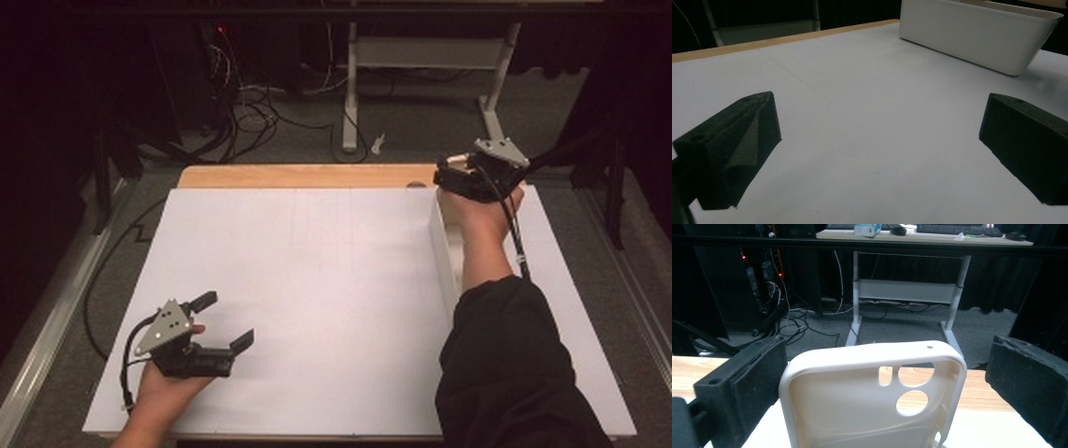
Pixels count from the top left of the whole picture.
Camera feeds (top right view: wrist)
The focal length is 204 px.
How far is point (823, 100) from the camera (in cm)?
25.2
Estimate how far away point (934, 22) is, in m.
0.394
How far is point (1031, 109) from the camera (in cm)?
7.8
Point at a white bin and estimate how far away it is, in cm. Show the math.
Pixel: (974, 38)
Edges: (900, 22), (1042, 45)
Size in the image = √((1042 − 900)² + (45 − 22)²) = 144 px
Real size ≈ 25.8 cm
Depth = focal length × real size / size in the image = 204 × 25.8 / 144 = 36.5 cm
